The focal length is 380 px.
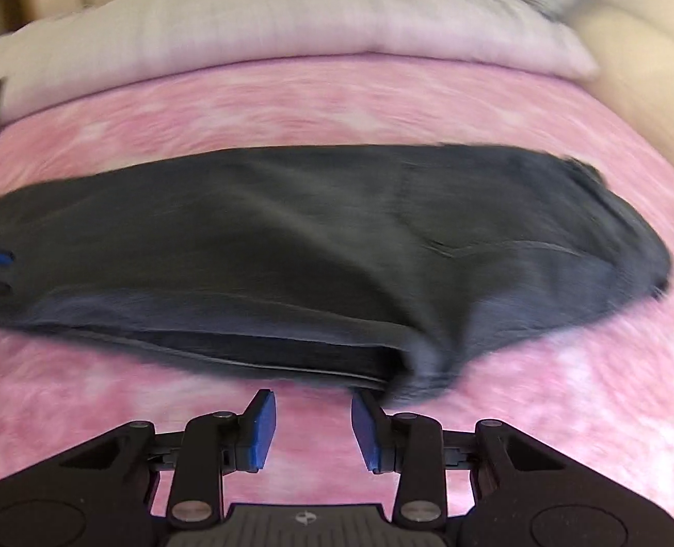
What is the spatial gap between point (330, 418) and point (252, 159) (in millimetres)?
270

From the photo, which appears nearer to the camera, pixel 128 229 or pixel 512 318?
pixel 512 318

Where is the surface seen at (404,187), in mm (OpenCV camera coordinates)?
(65, -84, 364)

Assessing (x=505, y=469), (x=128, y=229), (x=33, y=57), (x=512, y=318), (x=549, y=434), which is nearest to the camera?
(x=505, y=469)

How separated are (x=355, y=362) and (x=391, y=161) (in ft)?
0.779

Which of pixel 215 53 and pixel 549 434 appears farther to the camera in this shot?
pixel 215 53

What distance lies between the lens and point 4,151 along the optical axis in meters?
0.444

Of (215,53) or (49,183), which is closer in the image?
(49,183)

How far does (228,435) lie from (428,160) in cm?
36.5

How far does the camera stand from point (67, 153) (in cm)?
41.9

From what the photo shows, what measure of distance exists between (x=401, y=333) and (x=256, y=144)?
31.1 cm

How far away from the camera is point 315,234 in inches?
11.55

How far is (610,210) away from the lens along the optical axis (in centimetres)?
35.6

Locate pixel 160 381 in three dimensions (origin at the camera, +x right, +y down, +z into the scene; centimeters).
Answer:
(-11.3, 6.8, 22.3)

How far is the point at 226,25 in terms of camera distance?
0.569 metres

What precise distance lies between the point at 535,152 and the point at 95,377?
50.5 cm

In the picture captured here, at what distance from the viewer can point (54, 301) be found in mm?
238

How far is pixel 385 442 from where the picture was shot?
0.091 m

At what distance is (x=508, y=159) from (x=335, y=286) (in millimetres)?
286

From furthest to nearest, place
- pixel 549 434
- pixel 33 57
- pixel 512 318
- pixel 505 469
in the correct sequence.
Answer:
pixel 33 57 > pixel 512 318 > pixel 549 434 > pixel 505 469

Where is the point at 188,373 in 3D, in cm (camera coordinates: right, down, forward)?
(-9.5, 6.3, 22.9)

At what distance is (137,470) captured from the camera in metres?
0.066

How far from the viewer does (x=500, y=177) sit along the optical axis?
38.3cm
